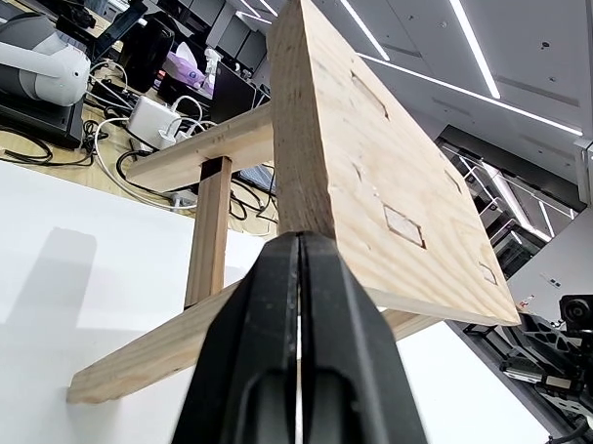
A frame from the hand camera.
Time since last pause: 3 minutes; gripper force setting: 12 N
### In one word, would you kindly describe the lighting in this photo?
Bright

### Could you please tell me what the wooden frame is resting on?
The wooden frame is resting on a white surface.

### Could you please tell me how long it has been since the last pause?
It has been 3 minutes since the last pause.

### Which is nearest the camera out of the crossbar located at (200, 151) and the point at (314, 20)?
The point at (314, 20).

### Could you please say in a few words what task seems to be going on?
Gripping or handling a wooden structure

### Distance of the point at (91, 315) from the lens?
26.2 cm.

